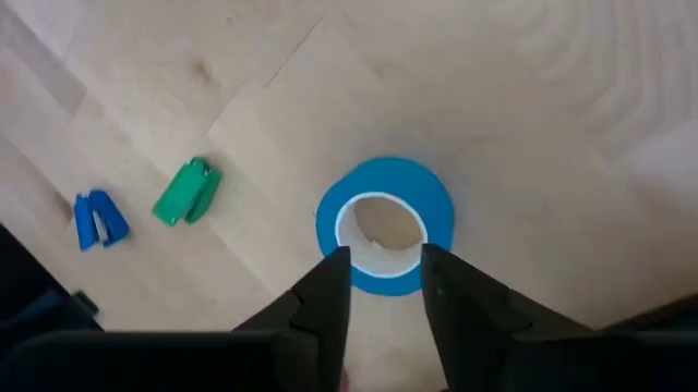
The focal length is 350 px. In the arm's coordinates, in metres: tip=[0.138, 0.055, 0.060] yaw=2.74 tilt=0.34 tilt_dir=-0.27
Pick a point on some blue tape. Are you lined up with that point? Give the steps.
Blue tape: pixel (394, 178)
Going straight down, the gripper lands at: (411, 202)
Offset right in the image: about -0.010 m
Offset up in the image: about 0.008 m
Image right, in the arm's axes = (cos(yaw), sin(yaw)) = (cos(2.74), sin(2.74)) = (-0.920, 0.391)
Image up, in the arm's axes = (-sin(yaw), cos(yaw)) = (-0.391, -0.920)
Move = offset right * image right + offset up * image up = -0.010 * (-0.920, 0.391) + 0.008 * (-0.391, -0.920) = (0.006, -0.011) m
Target = tip + move = (0.138, 0.055) + (0.006, -0.011) = (0.144, 0.044) m
Length of the move = sqrt(0.006^2 + (-0.011)^2) = 0.013 m
Lined up (within 0.02 m)? 0.013 < 0.02, so yes
